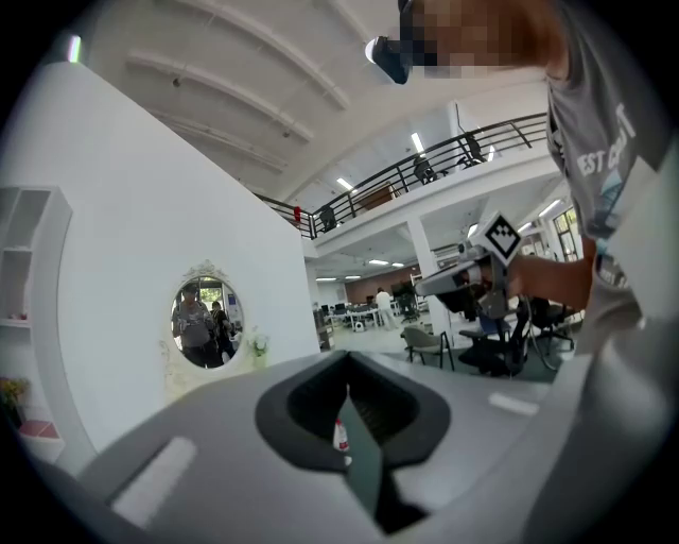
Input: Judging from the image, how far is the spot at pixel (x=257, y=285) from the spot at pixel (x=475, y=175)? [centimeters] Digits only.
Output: 365.4
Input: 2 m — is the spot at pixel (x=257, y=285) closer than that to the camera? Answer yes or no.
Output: yes
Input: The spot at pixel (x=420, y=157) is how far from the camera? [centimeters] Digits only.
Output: 292.5
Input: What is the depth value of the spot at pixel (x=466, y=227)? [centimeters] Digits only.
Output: 380.2
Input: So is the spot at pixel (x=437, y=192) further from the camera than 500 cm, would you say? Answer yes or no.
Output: no
